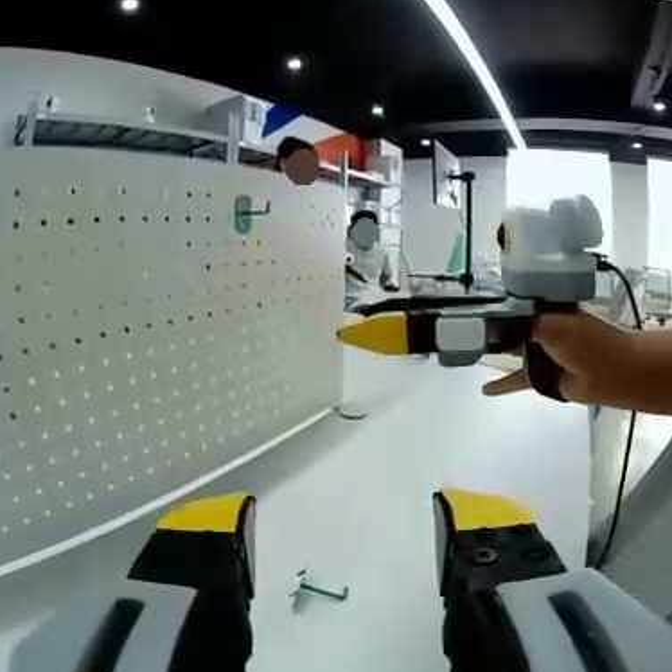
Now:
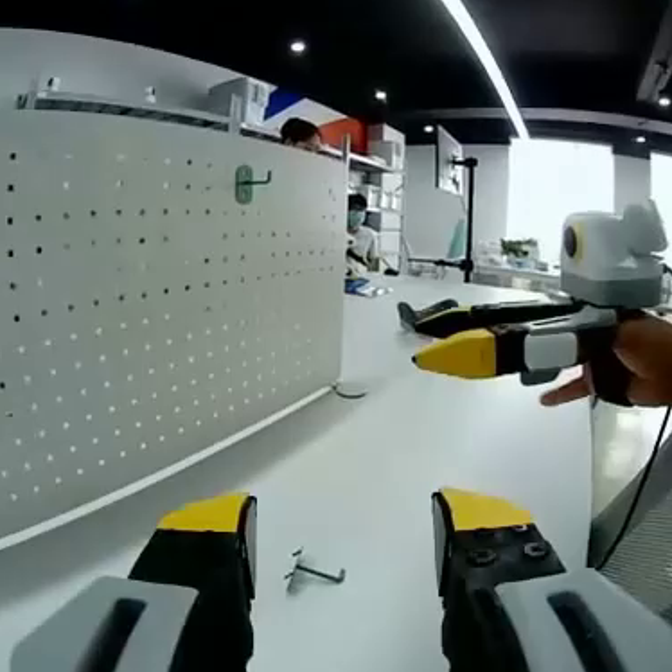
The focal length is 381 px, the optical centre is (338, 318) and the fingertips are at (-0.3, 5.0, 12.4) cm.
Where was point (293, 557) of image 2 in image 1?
[298, 577]
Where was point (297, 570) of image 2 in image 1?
[302, 589]
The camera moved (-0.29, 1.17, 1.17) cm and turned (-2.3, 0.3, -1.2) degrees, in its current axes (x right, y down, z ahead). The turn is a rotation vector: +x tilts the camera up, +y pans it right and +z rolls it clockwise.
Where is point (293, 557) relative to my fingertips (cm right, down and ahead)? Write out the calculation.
Same point in image 1: (298, 577)
Lens distortion: too large to triangulate
Depth by eye ≈ 27.7 cm
Right of the camera ≈ -3.8 cm
Down from the camera ≈ 20.4 cm
Offset = (right, down, depth) − fingertips = (-3.8, 20.4, 27.7) − (-0.3, 5.0, 12.4) = (-3.5, 15.4, 15.3) cm
Would closing now pinch that exact spot? no
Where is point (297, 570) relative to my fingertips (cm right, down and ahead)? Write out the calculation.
Same point in image 1: (302, 589)
Lens distortion: too large to triangulate
Depth by eye ≈ 26.4 cm
Right of the camera ≈ -3.4 cm
Down from the camera ≈ 20.9 cm
Offset = (right, down, depth) − fingertips = (-3.4, 20.9, 26.4) − (-0.3, 5.0, 12.4) = (-3.1, 15.9, 14.0) cm
Would closing now pinch that exact spot? no
